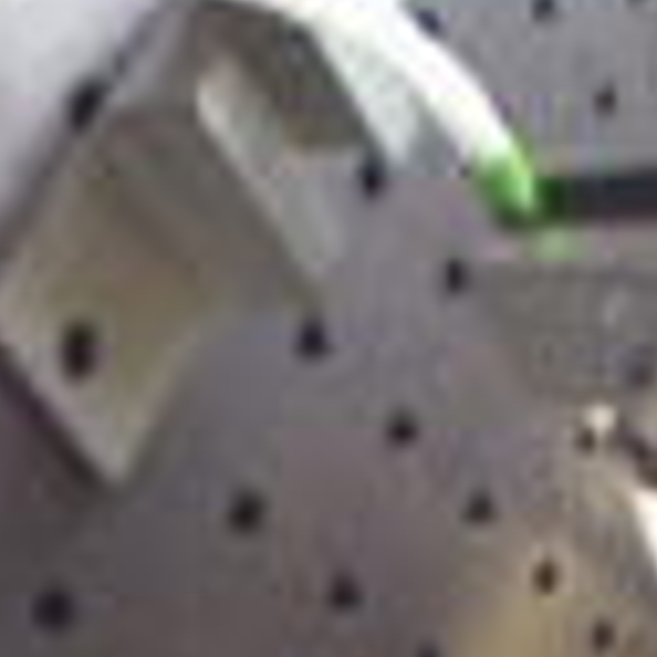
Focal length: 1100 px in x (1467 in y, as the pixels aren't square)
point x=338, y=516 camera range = 190 mm
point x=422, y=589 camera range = 204 mm
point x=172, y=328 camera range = 163 mm
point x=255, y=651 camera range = 180 mm
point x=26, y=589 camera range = 153 mm
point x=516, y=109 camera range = 216 mm
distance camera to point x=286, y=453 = 183 mm
